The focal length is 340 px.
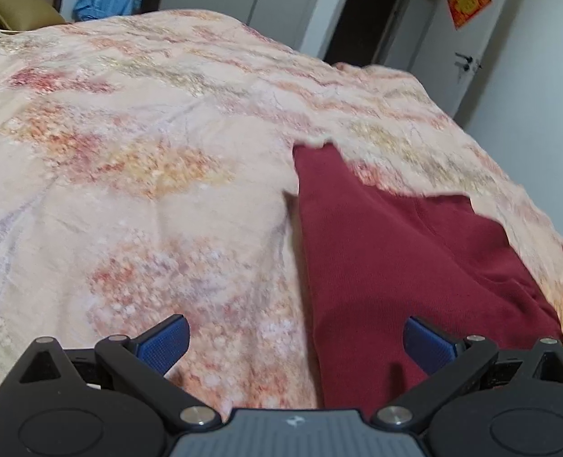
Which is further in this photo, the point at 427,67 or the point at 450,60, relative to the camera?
the point at 427,67

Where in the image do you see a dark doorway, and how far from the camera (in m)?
(364, 14), 3.437 m

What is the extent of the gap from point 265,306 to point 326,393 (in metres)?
0.07

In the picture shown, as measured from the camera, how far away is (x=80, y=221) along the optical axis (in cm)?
21.5

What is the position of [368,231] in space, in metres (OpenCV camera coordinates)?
(0.061, 0.002, 0.232)

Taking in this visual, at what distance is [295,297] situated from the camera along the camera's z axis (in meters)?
0.23

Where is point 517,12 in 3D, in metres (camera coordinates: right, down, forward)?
(1.799, -1.711, 1.714)

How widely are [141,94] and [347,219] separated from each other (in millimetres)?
385

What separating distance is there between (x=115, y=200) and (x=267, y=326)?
0.520ft

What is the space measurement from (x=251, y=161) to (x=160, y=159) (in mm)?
104

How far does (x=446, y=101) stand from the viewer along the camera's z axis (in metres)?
2.09

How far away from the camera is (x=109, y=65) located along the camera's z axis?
53.1 centimetres

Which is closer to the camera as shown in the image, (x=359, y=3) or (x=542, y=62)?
(x=542, y=62)

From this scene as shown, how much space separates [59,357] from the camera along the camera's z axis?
7.4 centimetres

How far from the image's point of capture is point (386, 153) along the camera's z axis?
53.6 centimetres

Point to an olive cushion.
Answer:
(21,9)

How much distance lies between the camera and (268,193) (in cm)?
33.5

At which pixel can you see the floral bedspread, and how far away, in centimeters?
[121, 159], 29.8 centimeters

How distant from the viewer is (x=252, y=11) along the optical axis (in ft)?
7.76

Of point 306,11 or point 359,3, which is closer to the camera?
point 306,11

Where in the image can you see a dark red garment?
[388, 258]
